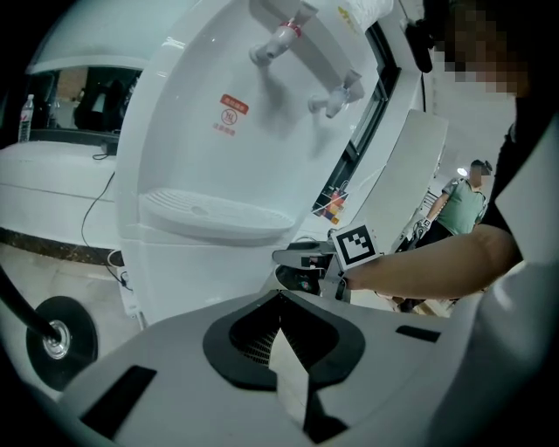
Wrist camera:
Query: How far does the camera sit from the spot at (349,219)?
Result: 1146 mm
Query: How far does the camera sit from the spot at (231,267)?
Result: 230 mm
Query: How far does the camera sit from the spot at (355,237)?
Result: 193 mm
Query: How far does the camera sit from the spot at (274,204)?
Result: 238 mm
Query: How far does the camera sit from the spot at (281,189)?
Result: 228 mm
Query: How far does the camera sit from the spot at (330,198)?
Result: 942 mm
